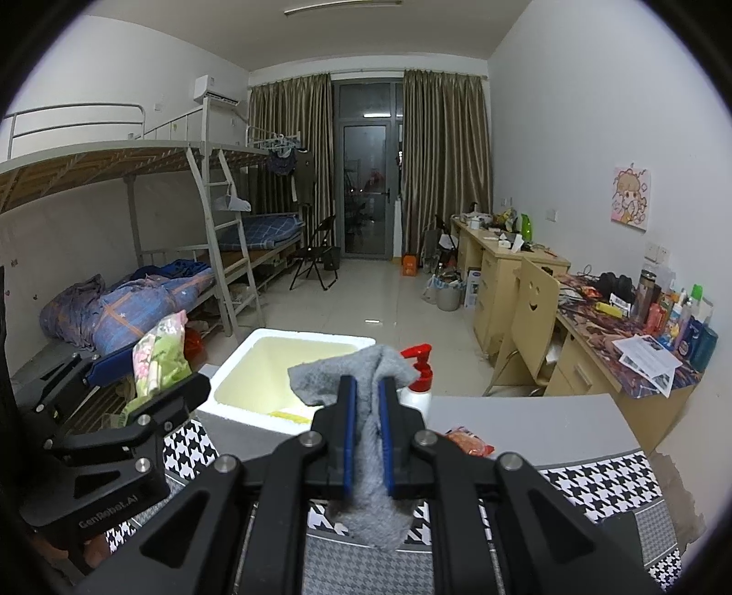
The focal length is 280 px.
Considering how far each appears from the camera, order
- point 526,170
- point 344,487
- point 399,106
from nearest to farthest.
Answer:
1. point 344,487
2. point 526,170
3. point 399,106

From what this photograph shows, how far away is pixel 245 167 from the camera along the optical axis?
3.387 meters

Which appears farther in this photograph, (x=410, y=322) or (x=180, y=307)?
(x=410, y=322)

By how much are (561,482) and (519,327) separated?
984 millimetres

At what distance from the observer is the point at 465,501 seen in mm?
51

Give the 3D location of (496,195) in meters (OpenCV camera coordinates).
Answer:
(1.610, -1.439, 3.000)

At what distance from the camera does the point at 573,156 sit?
1279 mm

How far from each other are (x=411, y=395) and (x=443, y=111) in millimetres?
3824

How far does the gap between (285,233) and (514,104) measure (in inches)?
119.02

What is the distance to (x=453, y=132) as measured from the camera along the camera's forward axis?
2.941 meters

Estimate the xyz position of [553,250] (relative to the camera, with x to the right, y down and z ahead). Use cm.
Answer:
(141.4, -46.6, 174.3)

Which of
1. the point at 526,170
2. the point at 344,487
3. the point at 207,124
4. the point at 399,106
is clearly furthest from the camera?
the point at 399,106

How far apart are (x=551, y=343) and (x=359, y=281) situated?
2448 millimetres

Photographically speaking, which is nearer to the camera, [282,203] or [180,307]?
[180,307]

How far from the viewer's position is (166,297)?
47.14 inches

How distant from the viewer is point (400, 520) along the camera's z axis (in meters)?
0.080

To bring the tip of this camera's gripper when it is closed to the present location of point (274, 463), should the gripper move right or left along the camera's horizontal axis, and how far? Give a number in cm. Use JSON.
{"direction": "left", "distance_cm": 2.6}

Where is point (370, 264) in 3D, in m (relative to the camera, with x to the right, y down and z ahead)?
(0.052, -0.654, 3.833)

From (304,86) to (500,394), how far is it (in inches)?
163.89

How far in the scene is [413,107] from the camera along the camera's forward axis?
2.876 meters

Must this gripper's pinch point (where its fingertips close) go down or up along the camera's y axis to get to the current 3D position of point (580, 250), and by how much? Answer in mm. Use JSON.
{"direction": "up", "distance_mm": 428}

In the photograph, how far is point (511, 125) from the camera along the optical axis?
2.240 metres

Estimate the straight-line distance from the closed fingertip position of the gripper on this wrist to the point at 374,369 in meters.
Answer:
0.010

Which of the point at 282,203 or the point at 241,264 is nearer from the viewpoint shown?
the point at 241,264

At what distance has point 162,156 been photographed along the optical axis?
1.362 m

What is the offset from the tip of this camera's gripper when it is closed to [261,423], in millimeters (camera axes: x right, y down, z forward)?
(-99, 68, 105)

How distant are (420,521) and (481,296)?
1.925 metres
